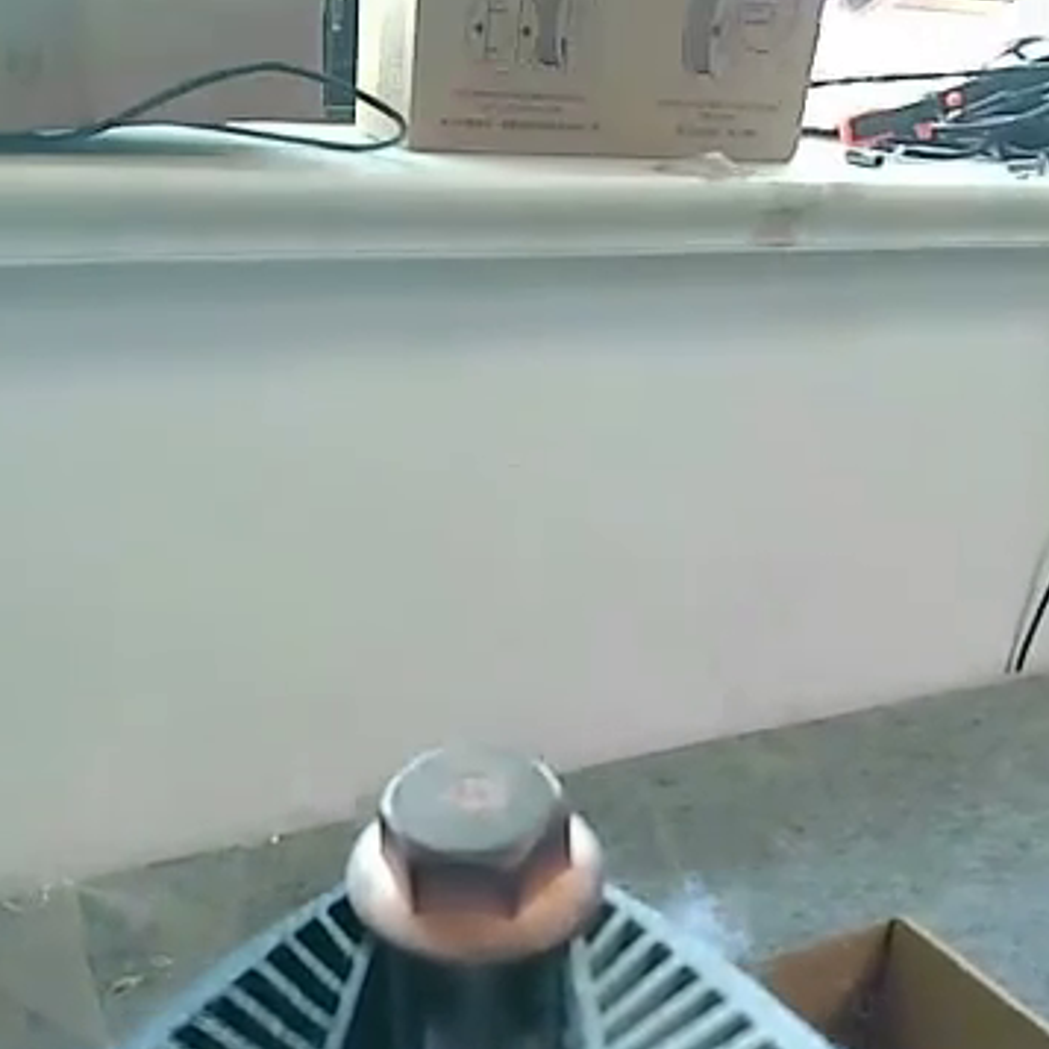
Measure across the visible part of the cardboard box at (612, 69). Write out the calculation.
Real size: about 18.2 cm
Endpoints: (359, 69), (809, 69)
Size in pixels = 809 - 359 = 450 px
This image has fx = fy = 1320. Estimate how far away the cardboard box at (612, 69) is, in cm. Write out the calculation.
Distance from the camera = focal length * real size / size in pixels = 1320 * 18.2 / 450 = 53.4 cm
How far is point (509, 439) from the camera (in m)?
0.536
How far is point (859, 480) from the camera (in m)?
0.633
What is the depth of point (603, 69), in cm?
50.8
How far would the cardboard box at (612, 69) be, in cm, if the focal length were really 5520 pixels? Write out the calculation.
Distance from the camera = focal length * real size / size in pixels = 5520 * 18.2 / 450 = 223.3 cm
